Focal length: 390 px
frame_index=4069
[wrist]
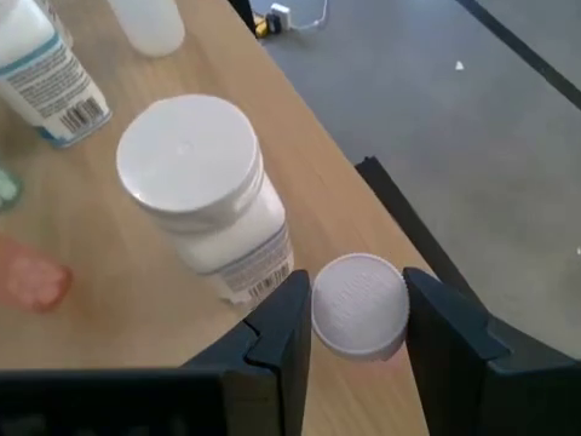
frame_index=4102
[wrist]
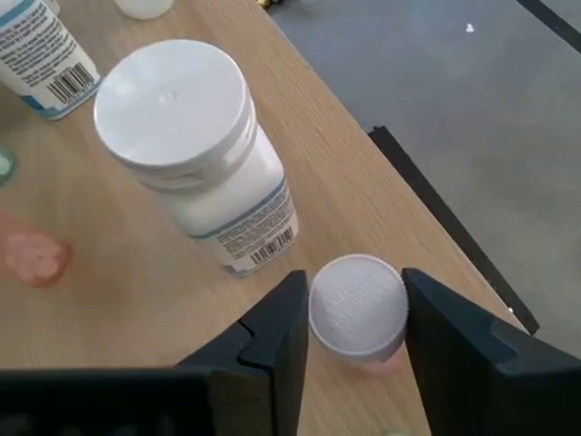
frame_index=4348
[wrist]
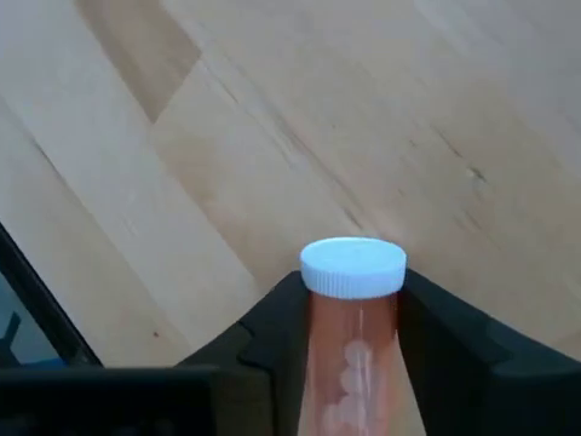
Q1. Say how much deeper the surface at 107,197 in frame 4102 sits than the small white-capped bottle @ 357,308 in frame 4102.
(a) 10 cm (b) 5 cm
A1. a

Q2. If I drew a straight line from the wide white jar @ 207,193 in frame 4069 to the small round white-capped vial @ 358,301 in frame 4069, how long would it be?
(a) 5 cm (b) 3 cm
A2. a

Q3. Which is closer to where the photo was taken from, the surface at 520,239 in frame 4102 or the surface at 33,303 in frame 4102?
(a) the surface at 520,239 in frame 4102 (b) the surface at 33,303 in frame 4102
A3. b

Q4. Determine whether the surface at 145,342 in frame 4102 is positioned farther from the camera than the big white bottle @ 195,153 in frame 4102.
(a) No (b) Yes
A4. b

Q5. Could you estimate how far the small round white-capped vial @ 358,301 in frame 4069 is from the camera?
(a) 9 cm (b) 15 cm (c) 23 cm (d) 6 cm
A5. a

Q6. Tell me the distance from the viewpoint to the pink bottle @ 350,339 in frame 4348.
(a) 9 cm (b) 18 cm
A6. a

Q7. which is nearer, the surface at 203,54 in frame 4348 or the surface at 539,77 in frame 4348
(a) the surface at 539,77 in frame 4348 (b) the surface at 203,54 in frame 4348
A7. a

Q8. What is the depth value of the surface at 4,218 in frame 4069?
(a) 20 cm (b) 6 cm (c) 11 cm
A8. a

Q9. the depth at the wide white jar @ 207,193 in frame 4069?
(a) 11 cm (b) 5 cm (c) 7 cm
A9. a

